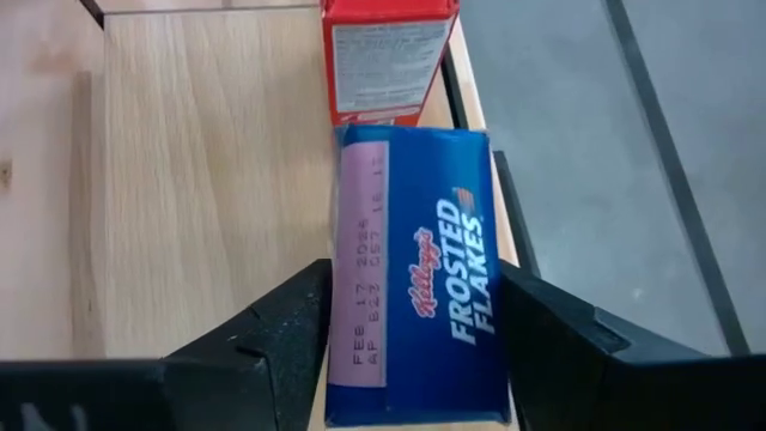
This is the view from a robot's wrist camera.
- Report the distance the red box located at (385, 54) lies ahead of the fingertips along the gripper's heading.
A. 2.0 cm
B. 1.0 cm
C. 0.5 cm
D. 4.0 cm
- D. 4.0 cm
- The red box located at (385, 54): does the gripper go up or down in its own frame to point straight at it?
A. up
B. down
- A. up
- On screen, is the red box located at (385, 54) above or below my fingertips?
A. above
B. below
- A. above
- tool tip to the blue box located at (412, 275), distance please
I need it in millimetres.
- 24 mm.
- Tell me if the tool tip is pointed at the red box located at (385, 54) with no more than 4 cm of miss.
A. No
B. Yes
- A. No
